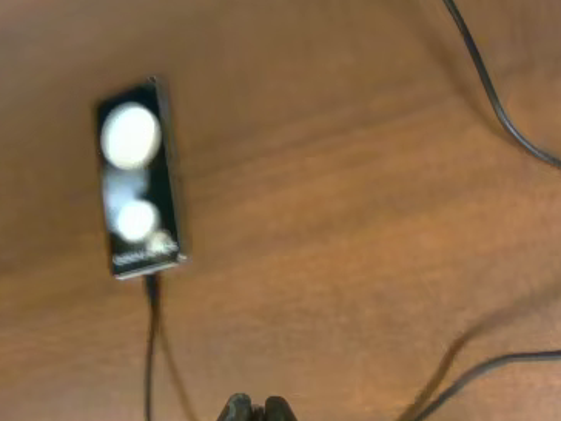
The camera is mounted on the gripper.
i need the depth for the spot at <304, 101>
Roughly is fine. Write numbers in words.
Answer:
thirty-eight centimetres
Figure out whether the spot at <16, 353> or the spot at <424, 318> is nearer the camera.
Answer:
the spot at <424, 318>
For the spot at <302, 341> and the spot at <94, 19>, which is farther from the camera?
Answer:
the spot at <94, 19>
